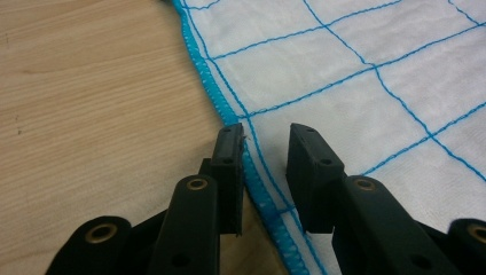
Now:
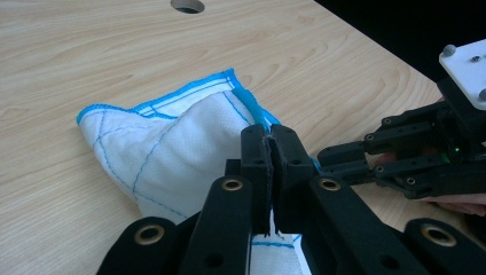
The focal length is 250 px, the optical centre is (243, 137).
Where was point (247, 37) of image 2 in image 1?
out of view
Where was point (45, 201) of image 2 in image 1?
[252, 44]
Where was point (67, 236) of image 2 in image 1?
[282, 77]
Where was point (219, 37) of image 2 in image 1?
out of view
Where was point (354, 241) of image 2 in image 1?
on the gripper
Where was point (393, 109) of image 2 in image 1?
out of view
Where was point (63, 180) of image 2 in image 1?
[265, 28]
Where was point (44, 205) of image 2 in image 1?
[252, 47]
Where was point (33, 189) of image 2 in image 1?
[238, 33]
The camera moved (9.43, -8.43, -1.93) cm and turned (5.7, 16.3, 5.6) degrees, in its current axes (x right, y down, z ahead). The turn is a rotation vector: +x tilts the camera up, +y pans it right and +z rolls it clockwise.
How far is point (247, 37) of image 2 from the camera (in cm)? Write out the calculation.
Same point in image 1: out of view, so can't triangulate
Depth ≈ 35.0 cm
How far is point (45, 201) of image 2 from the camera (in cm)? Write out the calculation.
Same point in image 1: (252, 44)
Lens distortion: small
Corrected for the turn = (252, 44) rotated by (-5.7, -16.3, -5.6) degrees = (172, 72)
Parallax in y = 72 - 201 = -129 px
Pixels from centre = 72 - 137 = -65 px
Depth = (focal length * move down - pixels from centre * move ahead) / parallax = (250 * (-8.43) - (-65) * (-1.93)) / (-129) = (-2107.5 - 125.45) / (-129) = -2232.95 / (-129) = 17.3 cm
